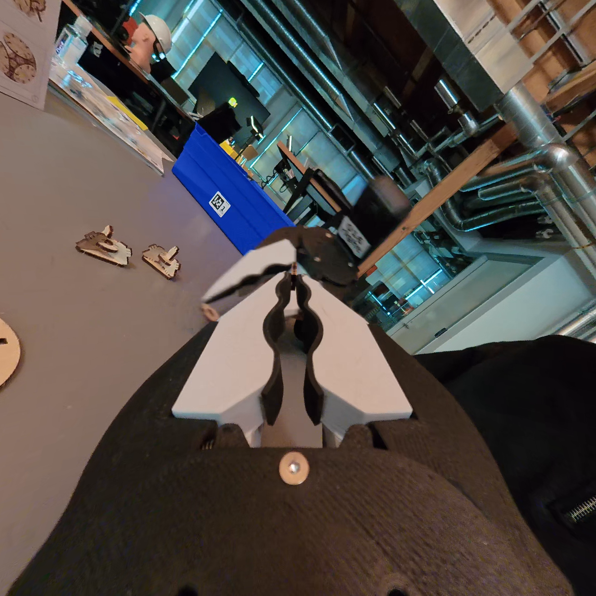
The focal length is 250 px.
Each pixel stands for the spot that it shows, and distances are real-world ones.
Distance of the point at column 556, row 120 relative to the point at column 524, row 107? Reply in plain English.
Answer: Close to 0.60 m.
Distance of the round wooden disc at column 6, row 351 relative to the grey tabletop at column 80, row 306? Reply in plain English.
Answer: Close to 0.05 m.
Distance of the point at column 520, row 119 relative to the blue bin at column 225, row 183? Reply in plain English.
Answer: Close to 2.81 m.
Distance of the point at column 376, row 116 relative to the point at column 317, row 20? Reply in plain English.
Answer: Close to 1.60 m.
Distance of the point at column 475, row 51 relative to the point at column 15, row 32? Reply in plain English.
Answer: Close to 2.85 m.
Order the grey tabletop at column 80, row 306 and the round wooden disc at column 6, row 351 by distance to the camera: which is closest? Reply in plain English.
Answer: The round wooden disc, I think.
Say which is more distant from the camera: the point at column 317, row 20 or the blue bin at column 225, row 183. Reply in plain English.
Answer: The point at column 317, row 20, it's more distant.
